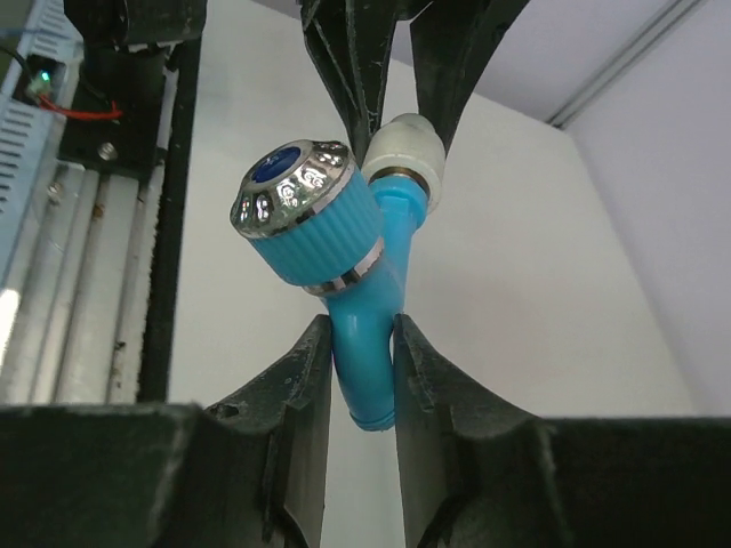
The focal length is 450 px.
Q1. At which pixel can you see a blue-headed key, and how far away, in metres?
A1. blue-headed key not visible

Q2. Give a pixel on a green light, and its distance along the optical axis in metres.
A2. (x=43, y=77), 0.39 m

